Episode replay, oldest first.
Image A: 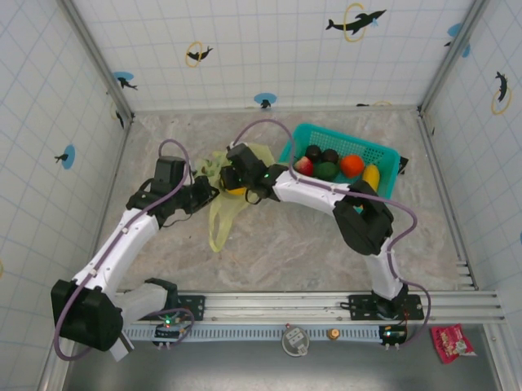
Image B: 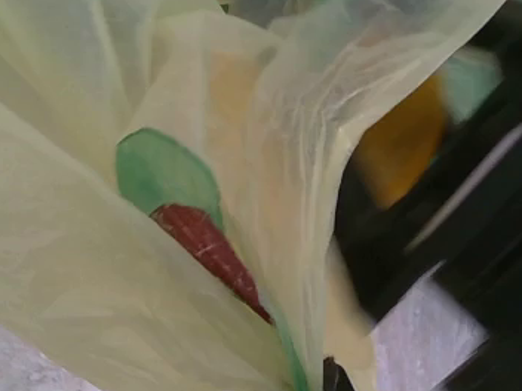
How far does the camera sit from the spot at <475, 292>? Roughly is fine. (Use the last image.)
4 inches.

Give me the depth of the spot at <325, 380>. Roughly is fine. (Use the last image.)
3 inches, roughly.

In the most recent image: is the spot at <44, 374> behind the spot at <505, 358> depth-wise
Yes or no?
Yes.

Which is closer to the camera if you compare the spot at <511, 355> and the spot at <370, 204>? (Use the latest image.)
The spot at <511, 355> is closest.

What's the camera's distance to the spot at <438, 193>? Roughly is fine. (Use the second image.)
It's 4 inches away.

